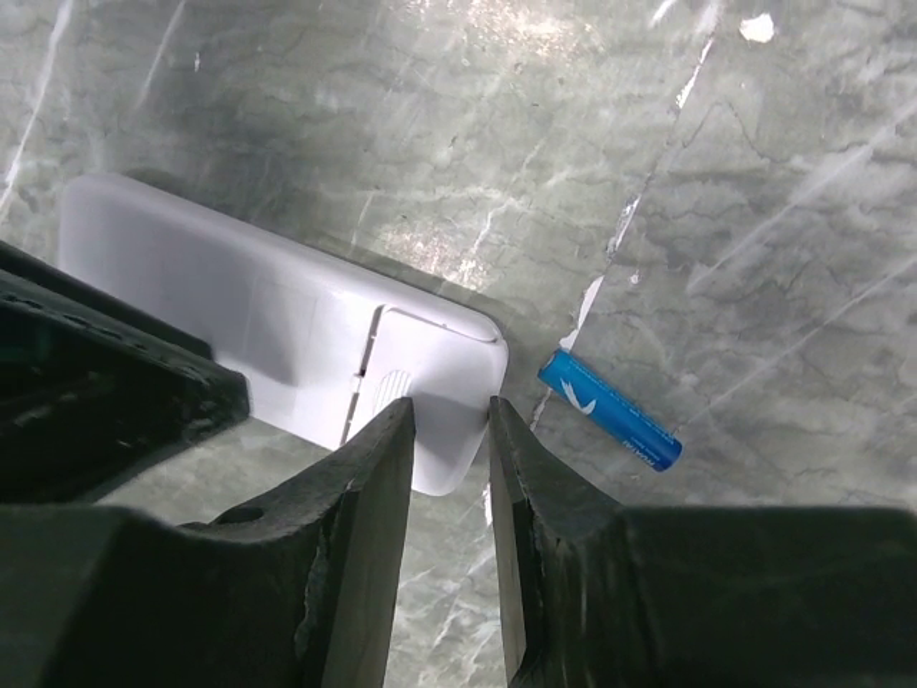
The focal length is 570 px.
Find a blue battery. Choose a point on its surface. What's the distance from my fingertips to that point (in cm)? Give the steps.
Where the fingertips would meet: pixel (448, 411), depth ≈ 14.9 cm
Blue battery: pixel (565, 373), depth ≈ 14.9 cm
Ahead = object depth - fingertip depth = 14.9 - 14.9 = 0.0 cm
Right of the fingertips ≈ 3.1 cm
Down from the fingertips ≈ -1.0 cm
Total distance = √(ahead² + right² + down²) = √(0.0² + 3.1² + (-1.0)²) = 3.3 cm
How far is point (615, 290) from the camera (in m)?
0.149
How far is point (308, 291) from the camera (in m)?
0.149
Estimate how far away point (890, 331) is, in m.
0.136
